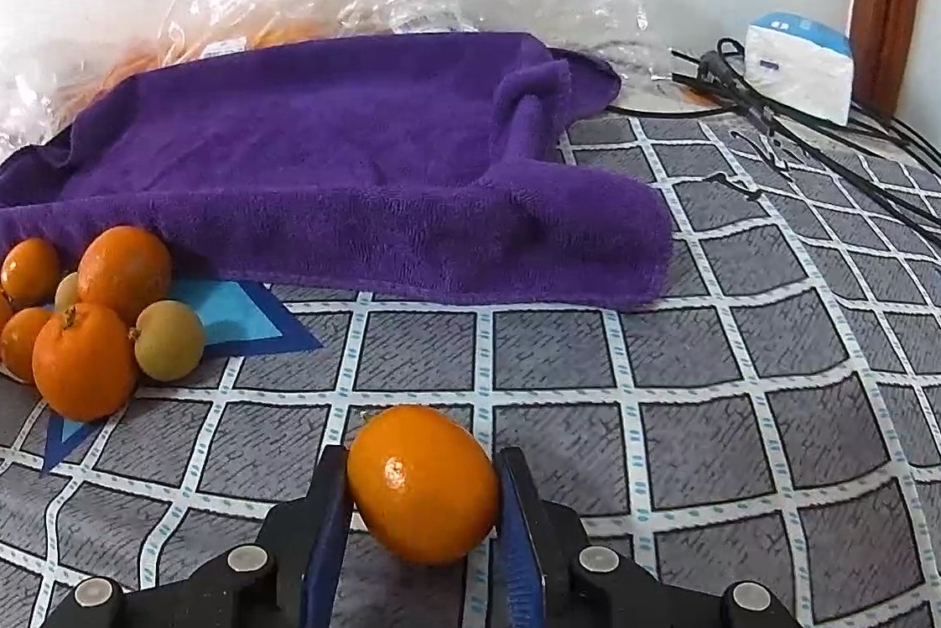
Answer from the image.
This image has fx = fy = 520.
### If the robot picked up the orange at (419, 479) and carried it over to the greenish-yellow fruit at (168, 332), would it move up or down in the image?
up

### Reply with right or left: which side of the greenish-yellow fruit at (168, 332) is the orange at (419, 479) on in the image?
right

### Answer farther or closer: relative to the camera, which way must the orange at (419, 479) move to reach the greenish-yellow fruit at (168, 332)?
farther

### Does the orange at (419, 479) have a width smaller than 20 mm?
No.

